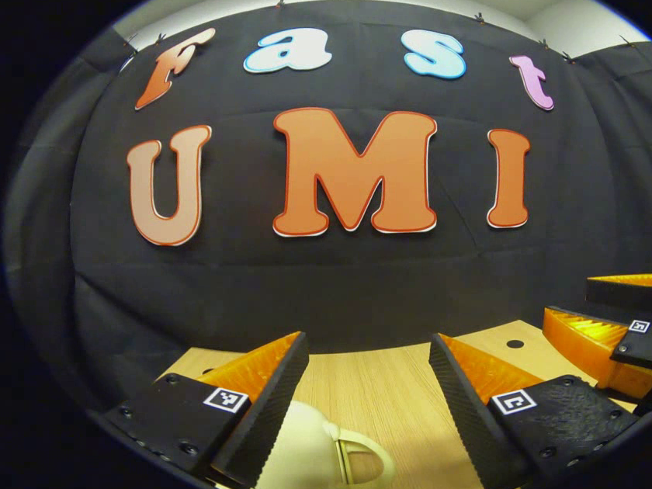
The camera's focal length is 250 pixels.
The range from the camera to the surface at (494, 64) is 17 in.
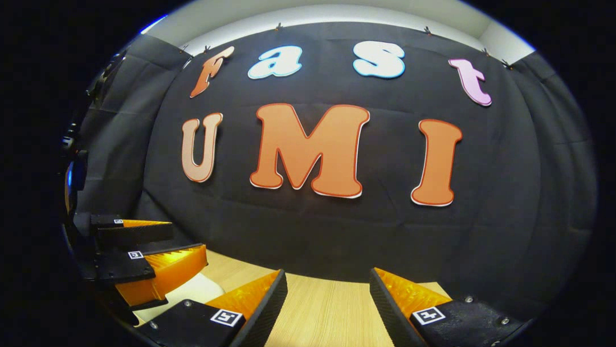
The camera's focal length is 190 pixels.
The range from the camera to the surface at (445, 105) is 17 in.
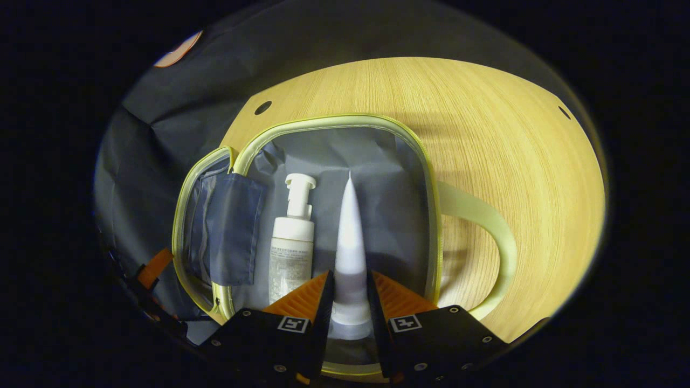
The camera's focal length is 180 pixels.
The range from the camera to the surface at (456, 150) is 7 in.
